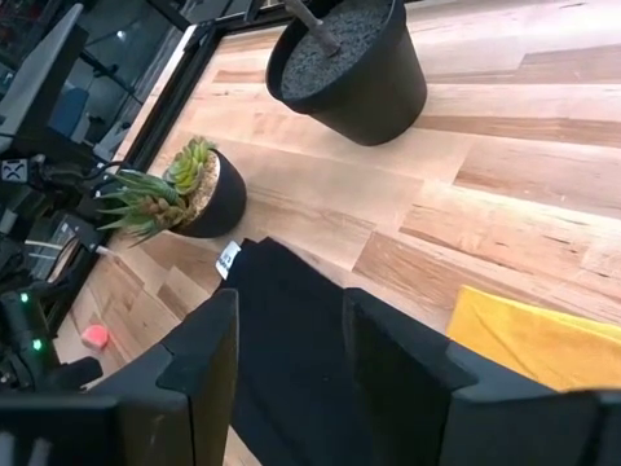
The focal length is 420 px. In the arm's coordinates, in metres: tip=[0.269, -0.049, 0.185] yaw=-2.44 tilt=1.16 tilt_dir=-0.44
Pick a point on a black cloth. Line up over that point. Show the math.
Black cloth: at (298, 421)
Spot straight below the gripper: (532, 422)
Gap right in the image ≈ -0.146 m
Gap up in the image ≈ 0.020 m
Image right, in the arm's axes = (cos(yaw), sin(yaw)) = (cos(-2.44), sin(-2.44)) = (-0.764, -0.645)
Image up, in the arm's axes = (-sin(yaw), cos(yaw)) = (0.645, -0.764)
Move = gap right · image right + gap up · image up = -0.146 · (-0.764, -0.645) + 0.020 · (0.645, -0.764) = (0.124, 0.079) m
Goal = tip + move = (0.269, -0.049) + (0.124, 0.079) = (0.393, 0.030) m
Distance to move = √(0.124² + 0.079²) = 0.147 m
Lined up before moving (within 0.02 m)? 0.147 ≥ 0.02, so no
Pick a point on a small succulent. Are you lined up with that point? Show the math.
Small succulent: at (184, 174)
Spot straight below the gripper: (532, 422)
Gap right in the image ≈ -0.221 m
Gap up in the image ≈ 0.265 m
Image right, in the arm's axes = (cos(yaw), sin(yaw)) = (cos(-2.44), sin(-2.44)) = (-0.764, -0.645)
Image up, in the arm's axes = (-sin(yaw), cos(yaw)) = (0.645, -0.764)
Move = gap right · image right + gap up · image up = -0.221 · (-0.764, -0.645) + 0.265 · (0.645, -0.764) = (0.340, -0.060) m
Goal = tip + move = (0.269, -0.049) + (0.340, -0.060) = (0.609, -0.109) m
Distance to move = √(0.340² + (-0.060)²) = 0.345 m
Lined up (within 0.02 m)? 0.345 ≥ 0.02, so no
